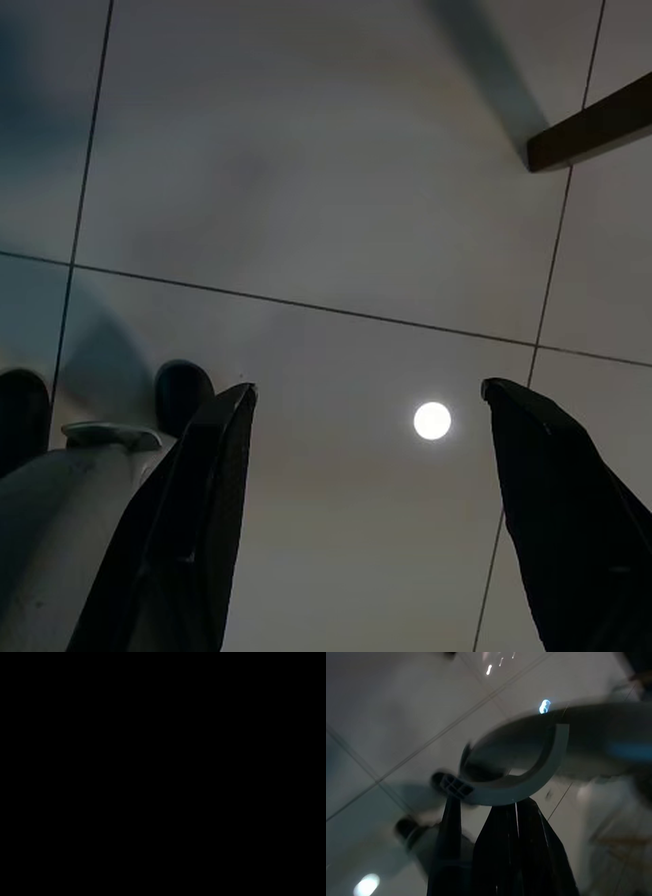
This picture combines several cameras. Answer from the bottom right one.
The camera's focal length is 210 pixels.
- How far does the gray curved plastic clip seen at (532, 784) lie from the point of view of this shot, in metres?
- about 0.078 metres
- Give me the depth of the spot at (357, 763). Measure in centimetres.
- about 61.8 centimetres
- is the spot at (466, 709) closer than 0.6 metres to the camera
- no
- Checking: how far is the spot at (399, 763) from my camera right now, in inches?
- about 26.8 inches
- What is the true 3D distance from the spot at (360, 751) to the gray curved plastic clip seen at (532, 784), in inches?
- about 27.3 inches
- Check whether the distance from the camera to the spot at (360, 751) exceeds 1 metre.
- no
